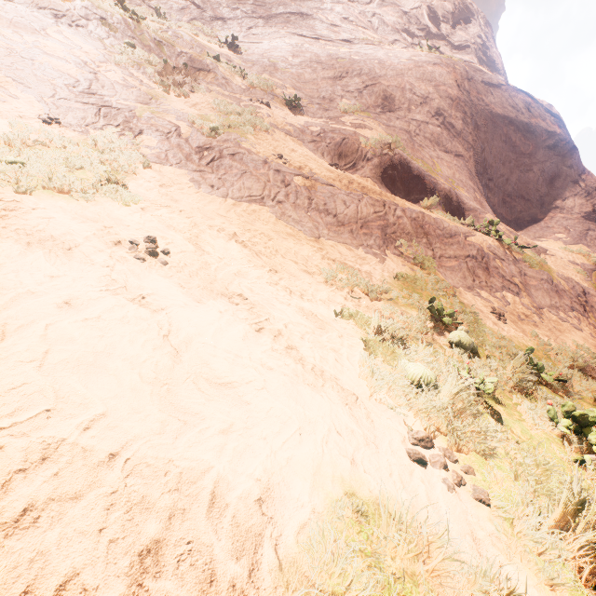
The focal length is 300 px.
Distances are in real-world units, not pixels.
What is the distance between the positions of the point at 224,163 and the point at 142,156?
5.55ft

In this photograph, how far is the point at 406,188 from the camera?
9820 millimetres

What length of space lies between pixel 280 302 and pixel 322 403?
1643mm

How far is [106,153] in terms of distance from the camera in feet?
19.2

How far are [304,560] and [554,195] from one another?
21603 millimetres

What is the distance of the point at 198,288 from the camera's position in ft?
10.5

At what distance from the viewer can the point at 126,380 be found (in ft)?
6.07

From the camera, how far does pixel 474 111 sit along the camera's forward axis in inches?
586

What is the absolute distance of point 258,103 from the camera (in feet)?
32.9

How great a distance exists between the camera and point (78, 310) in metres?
2.26

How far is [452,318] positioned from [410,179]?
624 centimetres

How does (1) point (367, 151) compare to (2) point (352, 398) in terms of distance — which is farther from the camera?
(1) point (367, 151)

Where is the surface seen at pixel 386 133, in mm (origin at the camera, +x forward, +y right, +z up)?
(11484, 3427, 6334)

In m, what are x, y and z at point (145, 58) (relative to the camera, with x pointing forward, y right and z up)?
(9.23, -4.72, 7.43)

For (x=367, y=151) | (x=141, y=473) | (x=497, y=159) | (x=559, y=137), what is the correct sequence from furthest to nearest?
(x=559, y=137)
(x=497, y=159)
(x=367, y=151)
(x=141, y=473)

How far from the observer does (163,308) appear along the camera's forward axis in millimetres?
2695

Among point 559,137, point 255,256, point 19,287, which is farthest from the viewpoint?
point 559,137

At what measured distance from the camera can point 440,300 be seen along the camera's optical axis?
6.13m

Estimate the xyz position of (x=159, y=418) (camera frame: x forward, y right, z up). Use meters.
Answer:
(1.71, -0.79, -0.69)

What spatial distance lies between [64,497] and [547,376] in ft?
19.7

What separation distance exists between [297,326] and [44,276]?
2312 mm

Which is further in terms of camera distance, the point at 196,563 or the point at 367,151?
the point at 367,151

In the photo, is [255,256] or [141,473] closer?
[141,473]
